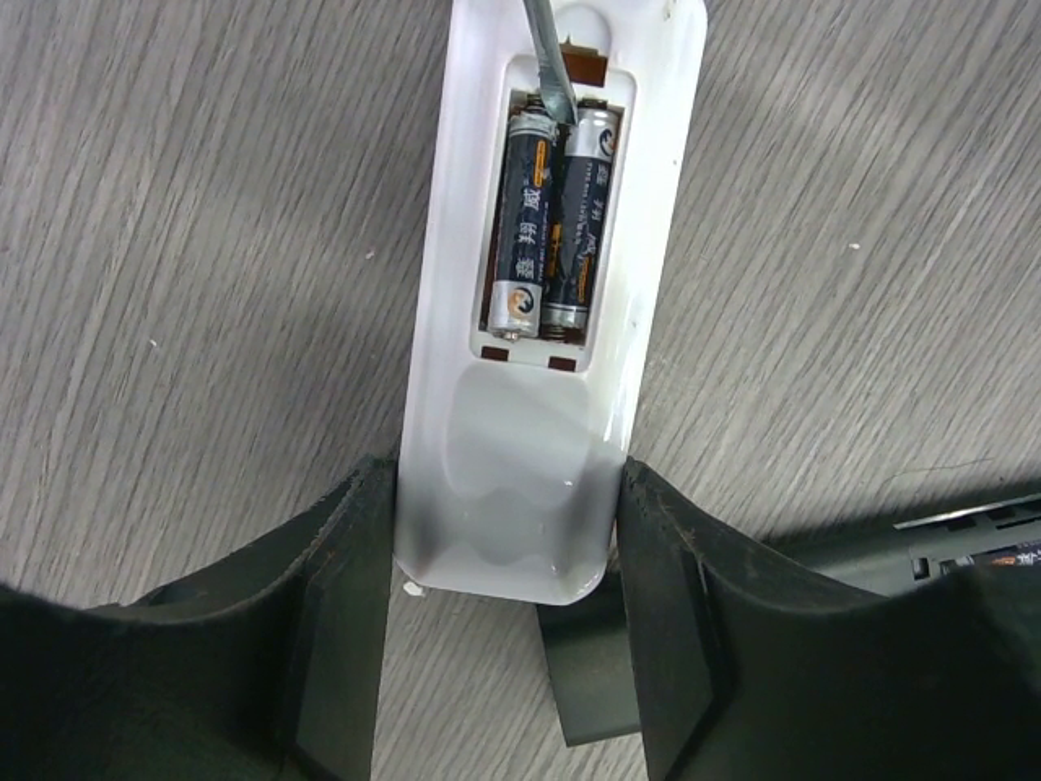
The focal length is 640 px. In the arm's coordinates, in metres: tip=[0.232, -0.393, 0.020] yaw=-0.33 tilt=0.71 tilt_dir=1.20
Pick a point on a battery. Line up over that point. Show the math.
Battery: pixel (526, 187)
Where the gripper would land: (507, 472)
Error right in the image ≈ 0.002 m
Error up in the image ≈ 0.061 m
Image right, in the arm's axes = (cos(yaw), sin(yaw)) = (cos(-0.33), sin(-0.33)) = (0.946, -0.324)
Image up, in the arm's axes = (-sin(yaw), cos(yaw)) = (0.324, 0.946)
Move = error right × image right + error up × image up = 0.002 × (0.946, -0.324) + 0.061 × (0.324, 0.946) = (0.022, 0.057) m
New position = tip + move = (0.232, -0.393) + (0.022, 0.057) = (0.254, -0.336) m
Distance to move = √(0.022² + 0.057²) = 0.061 m
Lined up before the move (within 0.02 m)? 0.061 ≥ 0.02, so no
